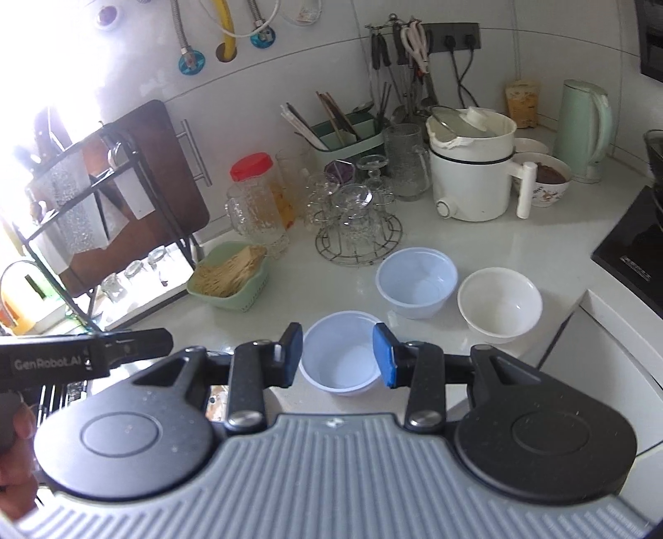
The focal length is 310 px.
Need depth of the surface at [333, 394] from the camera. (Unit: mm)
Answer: 367 millimeters
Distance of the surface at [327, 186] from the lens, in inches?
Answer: 20.9 inches
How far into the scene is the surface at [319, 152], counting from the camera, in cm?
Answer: 60.9 centimeters
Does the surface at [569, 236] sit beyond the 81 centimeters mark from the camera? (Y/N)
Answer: N
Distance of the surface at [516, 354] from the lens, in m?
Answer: 0.342 meters
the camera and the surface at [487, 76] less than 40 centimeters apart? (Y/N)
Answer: N
